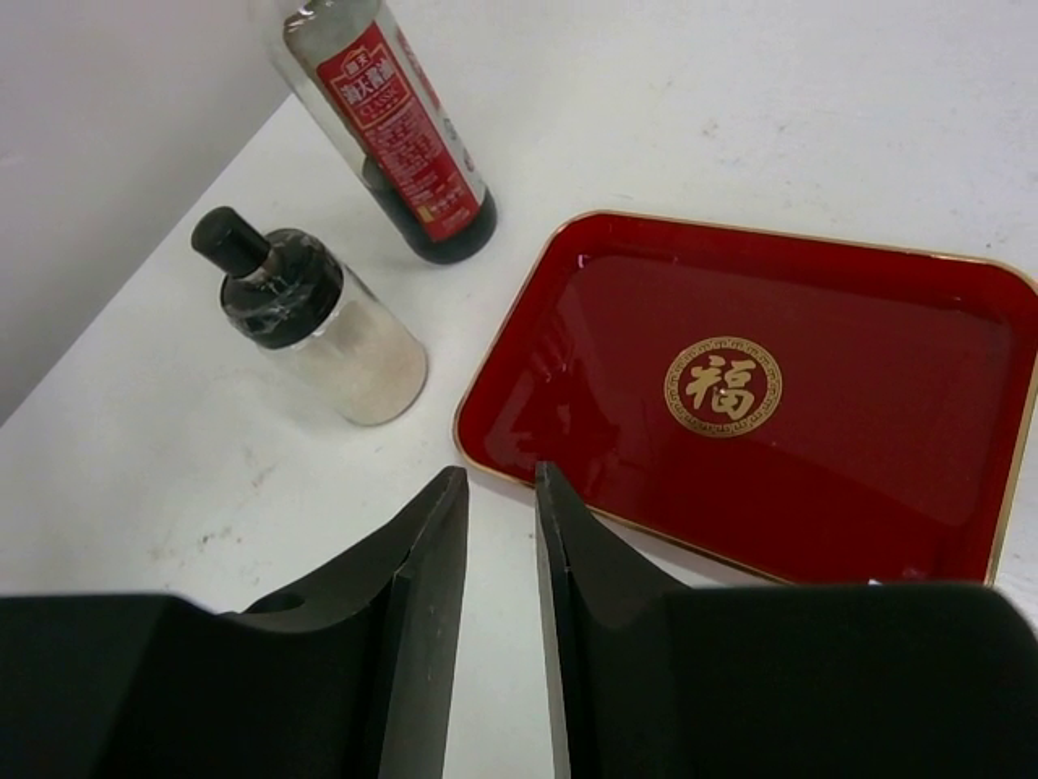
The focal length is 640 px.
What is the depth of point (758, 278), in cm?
33.4
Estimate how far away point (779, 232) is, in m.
0.327
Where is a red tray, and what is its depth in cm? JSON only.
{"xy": [802, 409], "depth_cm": 29.3}
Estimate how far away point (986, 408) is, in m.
0.267
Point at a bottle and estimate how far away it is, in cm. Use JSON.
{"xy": [344, 55], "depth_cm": 29.8}
